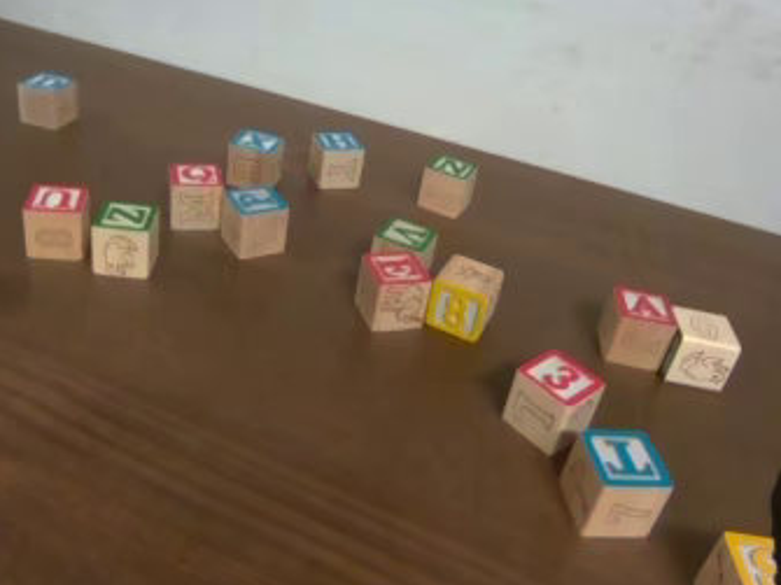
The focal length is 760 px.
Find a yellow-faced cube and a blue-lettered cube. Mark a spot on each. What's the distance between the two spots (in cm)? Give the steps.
Yellow-faced cube: pixel (469, 283), depth ~ 40.2 cm
Blue-lettered cube: pixel (255, 215), depth ~ 43.4 cm
Difference across the image ~ 12.3 cm
Depth difference = 43.4 - 40.2 = 3.2 cm
Distance = sqrt(difference across the image**2 + depth difference**2) = sqrt(12.3**2 + 3.2**2) = 12.7 cm
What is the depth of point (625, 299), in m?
0.410
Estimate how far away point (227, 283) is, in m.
0.423
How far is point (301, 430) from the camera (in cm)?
33.6
